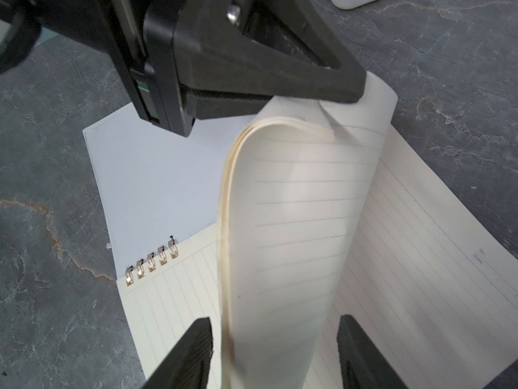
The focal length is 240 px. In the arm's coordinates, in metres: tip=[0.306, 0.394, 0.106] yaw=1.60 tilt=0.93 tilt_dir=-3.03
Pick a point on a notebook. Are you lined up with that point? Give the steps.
Notebook: at (445, 305)
Where the gripper would land if it went straight down: (286, 335)
Gap right in the picture ≈ 0.114 m
Gap up in the picture ≈ 0.019 m
Picture right, in the arm's axes = (cos(yaw), sin(yaw)) = (cos(1.60), sin(1.60)) = (-0.029, 1.000)
Picture up, in the arm's axes = (-sin(yaw), cos(yaw)) = (-1.000, -0.029)
Move = gap right × picture right + gap up × picture up = 0.114 × (-0.029, 1.000) + 0.019 × (-1.000, -0.029) = (-0.022, 0.113) m
Target = tip + move = (0.306, 0.394) + (-0.022, 0.113) = (0.284, 0.507) m
Length of the move = √((-0.022)² + 0.113²) = 0.115 m
Lined up (within 0.02 m)? 0.115 ≥ 0.02, so no
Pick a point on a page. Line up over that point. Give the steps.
Page: at (301, 163)
Where the gripper would land if it went straight down: (286, 335)
Gap right in the picture ≈ 0.013 m
Gap up in the picture ≈ 0.060 m
Picture right, in the arm's axes = (cos(yaw), sin(yaw)) = (cos(1.60), sin(1.60)) = (-0.029, 1.000)
Picture up, in the arm's axes = (-sin(yaw), cos(yaw)) = (-1.000, -0.029)
Move = gap right × picture right + gap up × picture up = 0.013 × (-0.029, 1.000) + 0.060 × (-1.000, -0.029) = (-0.060, 0.011) m
Target = tip + move = (0.306, 0.394) + (-0.060, 0.011) = (0.246, 0.405) m
Length of the move = √((-0.060)² + 0.011²) = 0.061 m
Already lined up (within 0.02 m)? 0.061 ≥ 0.02, so no
